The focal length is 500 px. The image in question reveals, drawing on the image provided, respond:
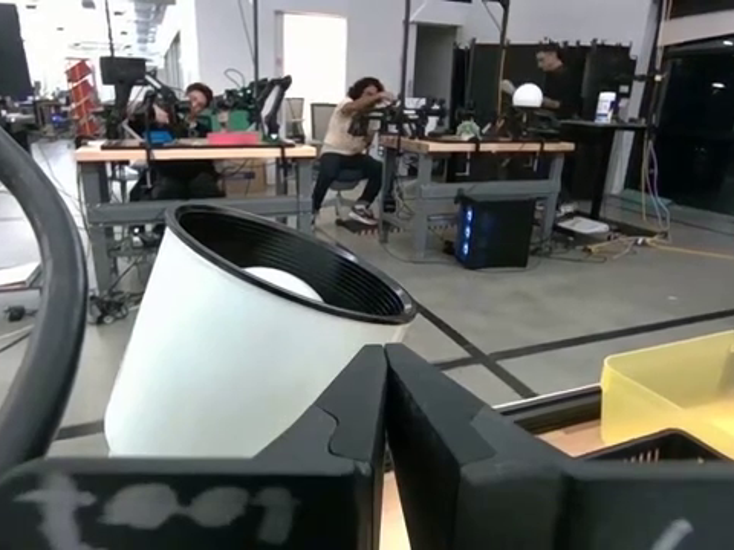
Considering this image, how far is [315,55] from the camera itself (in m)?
5.652

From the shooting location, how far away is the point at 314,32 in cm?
557.7

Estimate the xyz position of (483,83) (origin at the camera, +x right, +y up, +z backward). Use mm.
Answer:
(820, 1354, -3540)

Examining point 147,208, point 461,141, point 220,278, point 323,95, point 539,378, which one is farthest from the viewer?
point 323,95

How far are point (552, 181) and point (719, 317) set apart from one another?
4.437 feet

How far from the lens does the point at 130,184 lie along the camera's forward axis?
2.954m

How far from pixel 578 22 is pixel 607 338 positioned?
12.614 feet

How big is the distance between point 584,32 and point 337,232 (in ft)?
10.797

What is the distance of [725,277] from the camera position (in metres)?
3.554

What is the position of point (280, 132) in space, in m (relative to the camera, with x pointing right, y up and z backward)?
(-0.550, 0.903, -3.116)

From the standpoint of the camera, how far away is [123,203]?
2.701 meters

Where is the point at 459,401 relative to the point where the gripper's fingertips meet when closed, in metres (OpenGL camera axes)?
(0.009, 0.001, 0.033)

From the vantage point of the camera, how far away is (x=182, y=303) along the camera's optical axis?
159 millimetres

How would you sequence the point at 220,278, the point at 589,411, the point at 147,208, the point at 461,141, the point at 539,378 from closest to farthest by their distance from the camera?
the point at 220,278, the point at 589,411, the point at 539,378, the point at 147,208, the point at 461,141

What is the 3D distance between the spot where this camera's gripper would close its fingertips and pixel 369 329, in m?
0.061

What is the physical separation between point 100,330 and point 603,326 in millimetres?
2644

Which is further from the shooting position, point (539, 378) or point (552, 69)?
point (552, 69)

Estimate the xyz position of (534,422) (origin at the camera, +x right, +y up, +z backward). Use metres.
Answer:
(0.138, -0.123, -0.416)

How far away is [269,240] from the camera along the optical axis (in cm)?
23.5

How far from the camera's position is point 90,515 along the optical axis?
3.4 centimetres

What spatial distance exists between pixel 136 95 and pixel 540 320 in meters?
2.588

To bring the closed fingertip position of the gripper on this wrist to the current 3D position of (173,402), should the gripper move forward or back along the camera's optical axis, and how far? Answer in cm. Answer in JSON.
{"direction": "forward", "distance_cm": 5.0}

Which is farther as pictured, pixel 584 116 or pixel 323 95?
pixel 323 95

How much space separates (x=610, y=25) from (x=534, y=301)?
3.630 metres

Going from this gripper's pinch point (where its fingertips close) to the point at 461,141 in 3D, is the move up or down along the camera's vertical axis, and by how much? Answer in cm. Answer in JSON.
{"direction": "up", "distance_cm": 94.2}

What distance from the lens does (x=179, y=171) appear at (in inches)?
119.03
